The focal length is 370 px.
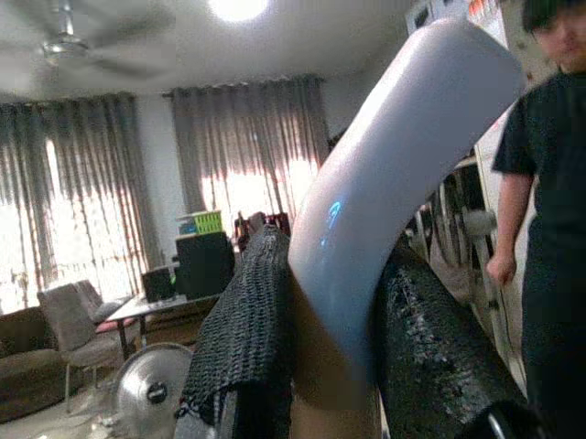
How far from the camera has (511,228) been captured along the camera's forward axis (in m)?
1.100

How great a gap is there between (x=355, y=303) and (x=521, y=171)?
3.944 ft

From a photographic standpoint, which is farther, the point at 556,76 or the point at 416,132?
the point at 556,76

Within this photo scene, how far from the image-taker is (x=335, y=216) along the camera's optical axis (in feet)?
0.240

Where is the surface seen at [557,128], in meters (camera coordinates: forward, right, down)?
(0.935, 0.667, -0.222)

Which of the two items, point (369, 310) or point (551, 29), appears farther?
point (551, 29)

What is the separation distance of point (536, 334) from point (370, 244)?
1.179 m

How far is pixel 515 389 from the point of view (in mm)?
57

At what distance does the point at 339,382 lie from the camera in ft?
0.251

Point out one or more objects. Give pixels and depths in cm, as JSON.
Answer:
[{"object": "person", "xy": [549, 182], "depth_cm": 96.6}]

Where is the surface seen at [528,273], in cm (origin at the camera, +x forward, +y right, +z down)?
(105.5, 67.2, 16.5)

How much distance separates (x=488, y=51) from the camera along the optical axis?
7.2cm

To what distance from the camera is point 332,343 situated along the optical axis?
0.075 metres

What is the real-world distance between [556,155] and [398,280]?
1.103m

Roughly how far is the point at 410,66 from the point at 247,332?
0.060 m

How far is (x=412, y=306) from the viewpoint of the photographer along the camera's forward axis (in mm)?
65

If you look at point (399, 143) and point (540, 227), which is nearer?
point (399, 143)

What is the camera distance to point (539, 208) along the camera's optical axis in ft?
3.303
